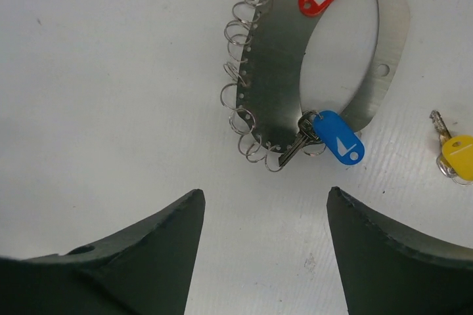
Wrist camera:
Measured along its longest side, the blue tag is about two inches.
